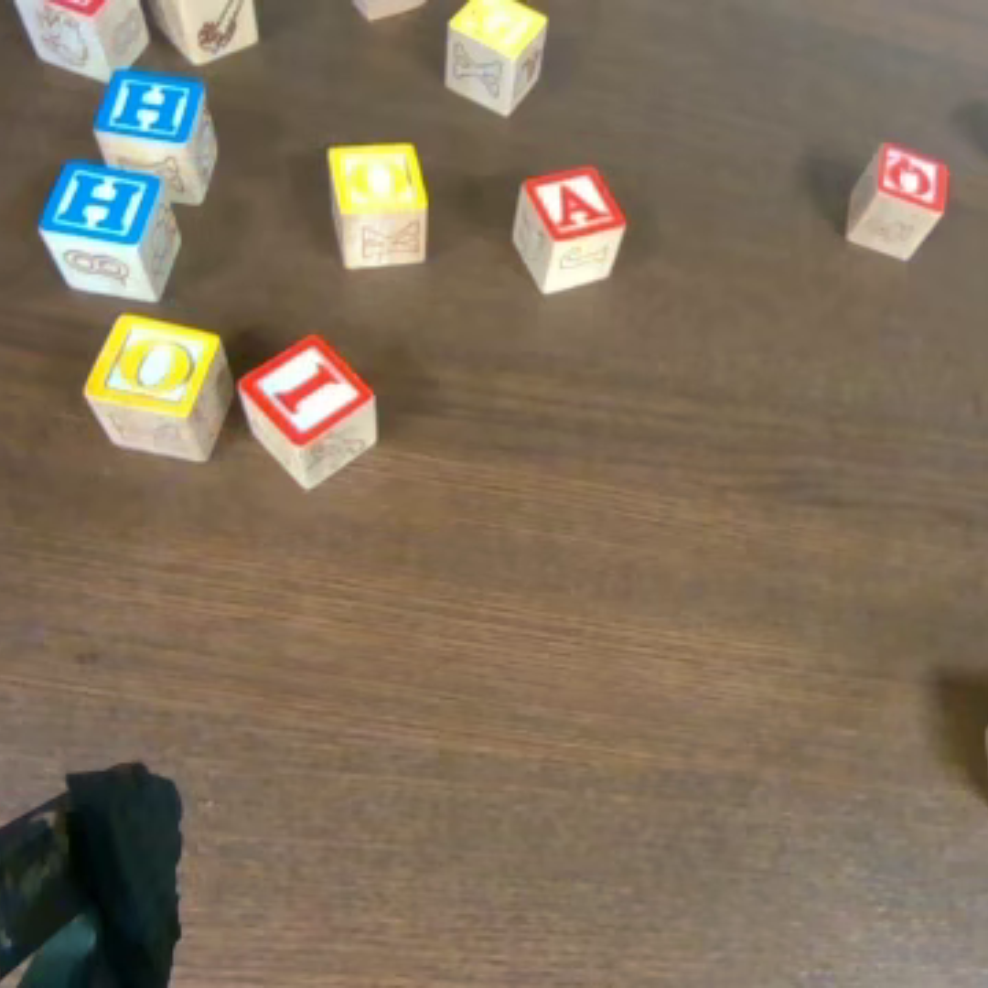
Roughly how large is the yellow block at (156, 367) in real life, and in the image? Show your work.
Actual size ~ 3.0 cm
Edges: (102, 354), (203, 379)
Apparent size = sqrt((203 - 102)**2 + (379 - 354)**2) = 104 px
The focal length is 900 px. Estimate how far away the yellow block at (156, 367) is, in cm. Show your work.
Distance = focal length * actual size / apparent size = 900 * 3.0 / 104 = 26.0 cm
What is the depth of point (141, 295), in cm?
30.0
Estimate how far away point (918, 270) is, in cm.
39.4
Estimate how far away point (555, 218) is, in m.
0.321
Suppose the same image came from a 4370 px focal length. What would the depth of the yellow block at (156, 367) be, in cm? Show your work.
Distance = focal length * actual size / apparent size = 4370 * 3.0 / 104 = 126.1 cm
